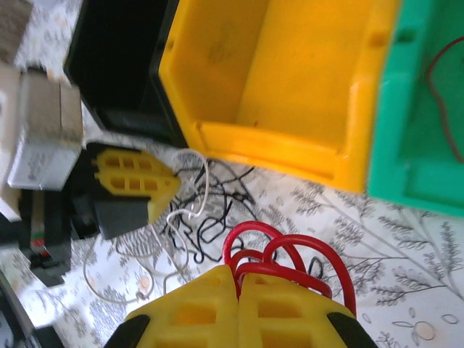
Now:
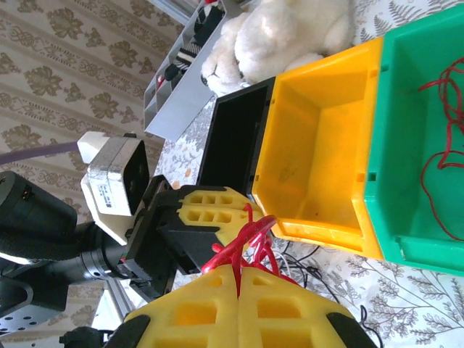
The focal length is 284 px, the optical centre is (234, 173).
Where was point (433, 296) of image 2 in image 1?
[412, 245]
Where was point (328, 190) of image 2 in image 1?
[278, 89]
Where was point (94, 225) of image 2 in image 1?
out of view
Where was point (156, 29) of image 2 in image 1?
out of view
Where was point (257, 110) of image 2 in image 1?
out of view
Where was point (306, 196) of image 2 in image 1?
[242, 97]
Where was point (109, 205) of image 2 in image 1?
moved
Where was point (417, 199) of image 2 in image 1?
[418, 106]
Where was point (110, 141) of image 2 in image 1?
moved
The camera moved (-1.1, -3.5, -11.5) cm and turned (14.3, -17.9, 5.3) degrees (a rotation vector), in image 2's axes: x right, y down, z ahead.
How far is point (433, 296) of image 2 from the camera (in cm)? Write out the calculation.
In image 1: (412, 245)
Lens distortion: small
Corrected for the turn = (412, 245) rotated by (-14.3, 17.9, -5.3) degrees = (623, 339)
Parallax in x = 623 - 433 = 190 px
Pixels from centre = 623 - 234 = 389 px
Depth = (focal length * move right - pixels from centre * move ahead) / parallax = (284 * (-1.1) - 389 * (-11.5)) / 190 = (-312.4 - (-4473.5)) / 190 = 4161.1 / 190 = 21.9 cm
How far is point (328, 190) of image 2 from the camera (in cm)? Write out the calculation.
In image 1: (278, 89)
Lens distortion: small
Corrected for the turn = (278, 89) rotated by (-14.3, 17.9, -5.3) degrees = (367, 150)
Parallax in y = 150 - 190 = -40 px
Pixels from centre = 150 - 173 = -23 px
Depth = (focal length * move down - pixels from centre * move ahead) / parallax = (284 * (-3.5) - (-23) * (-11.5)) / (-40) = (-994 - 264.5) / (-40) = -1258.5 / (-40) = 31.5 cm
